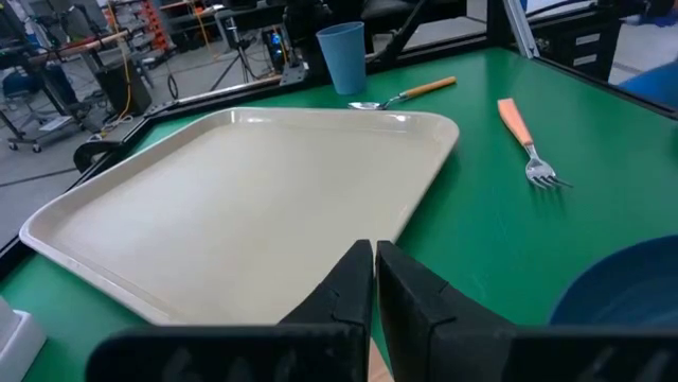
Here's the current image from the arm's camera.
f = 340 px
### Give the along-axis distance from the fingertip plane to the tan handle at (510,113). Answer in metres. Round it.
0.30m more.

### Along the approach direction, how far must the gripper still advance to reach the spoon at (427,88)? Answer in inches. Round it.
About 17in.

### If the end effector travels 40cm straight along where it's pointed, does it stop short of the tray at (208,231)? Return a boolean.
False

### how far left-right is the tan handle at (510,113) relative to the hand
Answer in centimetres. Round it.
Estimate: 18cm right.

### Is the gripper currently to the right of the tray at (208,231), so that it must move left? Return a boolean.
True

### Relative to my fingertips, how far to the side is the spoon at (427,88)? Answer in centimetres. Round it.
From here, 11cm right.

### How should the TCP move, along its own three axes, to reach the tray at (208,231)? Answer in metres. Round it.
The gripper should go 0.14m left, 0.09m down and 0.21m forward.

